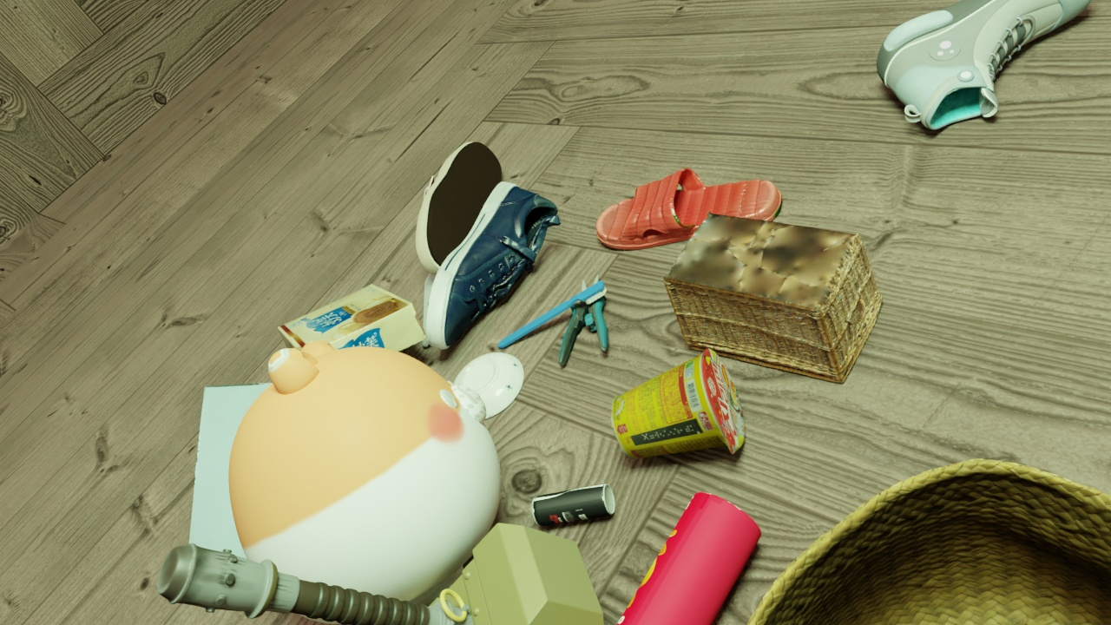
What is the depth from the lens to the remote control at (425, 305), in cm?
115.2
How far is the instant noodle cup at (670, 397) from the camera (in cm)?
80.4
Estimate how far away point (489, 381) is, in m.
0.986
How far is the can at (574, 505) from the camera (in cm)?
81.3
